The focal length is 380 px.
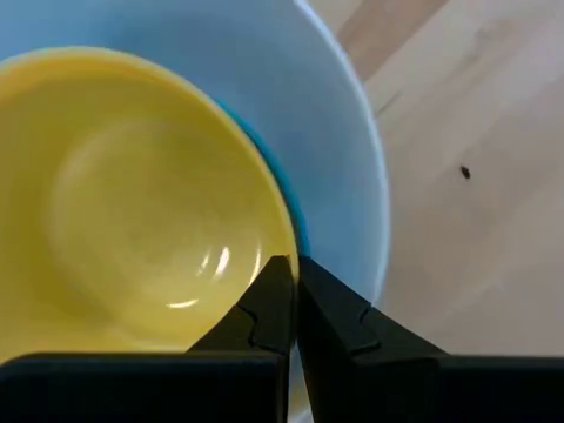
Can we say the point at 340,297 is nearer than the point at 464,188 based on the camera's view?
Yes

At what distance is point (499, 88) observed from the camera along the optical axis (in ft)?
0.449

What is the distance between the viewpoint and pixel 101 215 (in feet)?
0.447

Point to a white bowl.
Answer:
[350, 153]

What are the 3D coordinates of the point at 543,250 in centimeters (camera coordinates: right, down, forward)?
(9.3, 1.4, 14.1)

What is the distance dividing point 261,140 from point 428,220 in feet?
0.232

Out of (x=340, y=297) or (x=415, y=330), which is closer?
(x=340, y=297)

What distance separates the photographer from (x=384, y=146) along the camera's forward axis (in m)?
0.147

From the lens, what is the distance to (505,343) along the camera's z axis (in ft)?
0.485

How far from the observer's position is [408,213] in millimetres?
149

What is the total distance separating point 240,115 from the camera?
0.151m

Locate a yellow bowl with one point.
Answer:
[102, 223]

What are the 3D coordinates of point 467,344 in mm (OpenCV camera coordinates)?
(71, 52, 151)

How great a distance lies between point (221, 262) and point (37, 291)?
6.7 centimetres

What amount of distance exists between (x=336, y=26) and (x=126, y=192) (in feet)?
0.327

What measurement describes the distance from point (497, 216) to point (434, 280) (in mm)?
32

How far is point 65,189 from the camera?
0.433ft

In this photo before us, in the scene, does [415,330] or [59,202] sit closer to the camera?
[59,202]

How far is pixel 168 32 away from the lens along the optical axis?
0.146 m

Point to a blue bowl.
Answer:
[279,174]
